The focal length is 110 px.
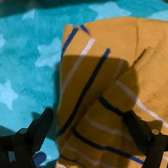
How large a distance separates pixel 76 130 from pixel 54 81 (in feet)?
0.217

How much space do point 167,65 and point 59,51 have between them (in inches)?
5.19

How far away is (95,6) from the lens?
0.125 meters

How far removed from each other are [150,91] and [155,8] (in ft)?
0.438

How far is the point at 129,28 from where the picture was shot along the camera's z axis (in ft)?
0.343

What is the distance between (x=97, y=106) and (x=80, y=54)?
53 mm

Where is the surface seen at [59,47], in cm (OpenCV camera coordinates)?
(-3.3, -4.7, 13.2)

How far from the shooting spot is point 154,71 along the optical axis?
0.092 meters

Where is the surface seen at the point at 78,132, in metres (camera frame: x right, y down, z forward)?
(-0.006, 0.046, 0.096)

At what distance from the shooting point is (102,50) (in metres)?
0.103

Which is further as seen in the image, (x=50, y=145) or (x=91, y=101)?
(x=50, y=145)

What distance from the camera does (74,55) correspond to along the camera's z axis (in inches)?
4.04

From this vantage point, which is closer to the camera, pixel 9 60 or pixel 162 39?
pixel 162 39

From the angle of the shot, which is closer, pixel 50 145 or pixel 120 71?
pixel 120 71

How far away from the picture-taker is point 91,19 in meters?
0.126

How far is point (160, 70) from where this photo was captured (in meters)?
0.092

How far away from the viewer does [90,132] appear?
0.299ft
